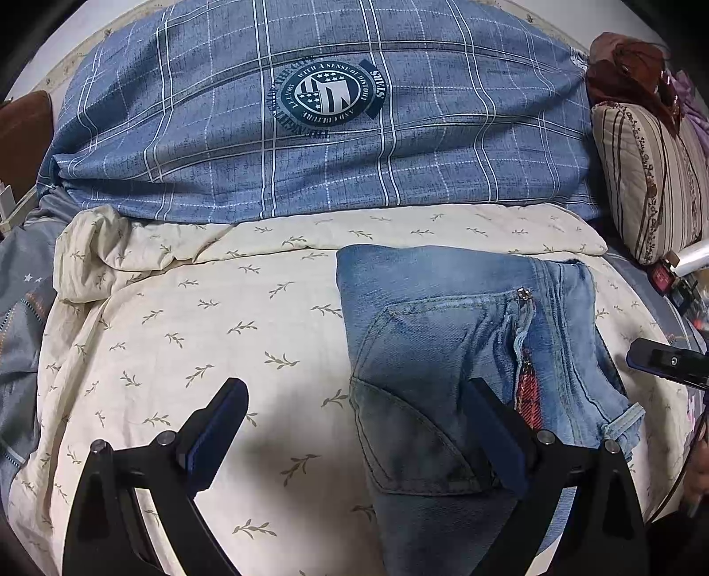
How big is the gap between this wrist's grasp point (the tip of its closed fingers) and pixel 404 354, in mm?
30

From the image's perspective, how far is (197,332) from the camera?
0.681ft

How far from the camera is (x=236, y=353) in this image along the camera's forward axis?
0.19 meters

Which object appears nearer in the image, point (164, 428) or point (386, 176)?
point (164, 428)

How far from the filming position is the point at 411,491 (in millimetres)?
104

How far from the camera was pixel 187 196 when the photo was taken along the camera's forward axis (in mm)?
297

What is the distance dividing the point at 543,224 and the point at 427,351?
32.0 centimetres

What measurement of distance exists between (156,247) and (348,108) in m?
0.30

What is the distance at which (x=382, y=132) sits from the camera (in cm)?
30.3

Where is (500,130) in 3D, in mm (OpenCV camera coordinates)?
(234, -276, 321)

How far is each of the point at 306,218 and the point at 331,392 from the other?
0.717 ft

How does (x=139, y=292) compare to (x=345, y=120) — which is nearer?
(x=139, y=292)

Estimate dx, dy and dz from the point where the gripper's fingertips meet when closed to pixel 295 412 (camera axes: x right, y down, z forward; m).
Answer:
(-0.036, 0.035, 0.031)

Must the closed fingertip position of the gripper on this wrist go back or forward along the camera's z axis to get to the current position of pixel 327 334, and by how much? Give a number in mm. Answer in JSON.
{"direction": "forward", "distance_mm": 74}

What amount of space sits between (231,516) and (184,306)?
0.635 feet

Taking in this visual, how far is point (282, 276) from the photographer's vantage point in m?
0.25

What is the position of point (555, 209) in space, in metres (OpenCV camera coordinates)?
(0.340, -0.160, 0.345)

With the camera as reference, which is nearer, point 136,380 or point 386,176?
point 136,380

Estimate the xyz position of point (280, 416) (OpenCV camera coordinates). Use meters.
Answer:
(-0.046, 0.072, 0.160)

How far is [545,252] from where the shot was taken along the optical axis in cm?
27.9

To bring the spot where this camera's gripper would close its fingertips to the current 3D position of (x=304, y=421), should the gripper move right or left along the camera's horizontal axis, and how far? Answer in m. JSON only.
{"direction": "left", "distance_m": 0.030}

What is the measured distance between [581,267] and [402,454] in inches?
8.24

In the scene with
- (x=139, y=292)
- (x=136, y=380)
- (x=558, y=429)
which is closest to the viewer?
(x=558, y=429)

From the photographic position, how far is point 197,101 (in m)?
0.26

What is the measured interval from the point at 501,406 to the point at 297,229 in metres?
0.27

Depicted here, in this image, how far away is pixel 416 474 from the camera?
107mm

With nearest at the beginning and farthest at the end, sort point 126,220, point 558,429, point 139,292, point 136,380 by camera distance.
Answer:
point 558,429
point 136,380
point 139,292
point 126,220
